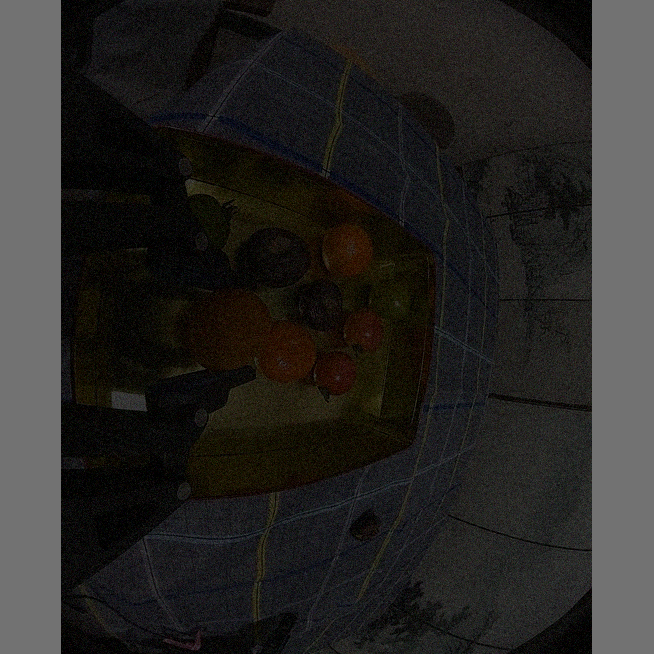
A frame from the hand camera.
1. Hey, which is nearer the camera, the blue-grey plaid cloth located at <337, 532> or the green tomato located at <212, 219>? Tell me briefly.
The green tomato is closest.
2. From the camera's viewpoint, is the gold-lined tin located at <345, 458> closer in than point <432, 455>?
Yep
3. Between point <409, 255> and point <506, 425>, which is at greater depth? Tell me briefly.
Point <506, 425> is further.
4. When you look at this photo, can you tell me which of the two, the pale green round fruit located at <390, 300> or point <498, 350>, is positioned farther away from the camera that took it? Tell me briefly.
Point <498, 350> is more distant.
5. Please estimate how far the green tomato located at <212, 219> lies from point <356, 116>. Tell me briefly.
Roughly 236 millimetres in a straight line.
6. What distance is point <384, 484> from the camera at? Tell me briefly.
I'd estimate 258 millimetres.
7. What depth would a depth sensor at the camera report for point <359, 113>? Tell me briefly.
That's 218 millimetres.
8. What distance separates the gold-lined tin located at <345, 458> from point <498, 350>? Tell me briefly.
About 968 millimetres.
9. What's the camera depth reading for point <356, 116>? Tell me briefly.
Looks like 214 millimetres.
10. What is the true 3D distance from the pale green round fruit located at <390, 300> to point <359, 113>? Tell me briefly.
I'd say 233 millimetres.
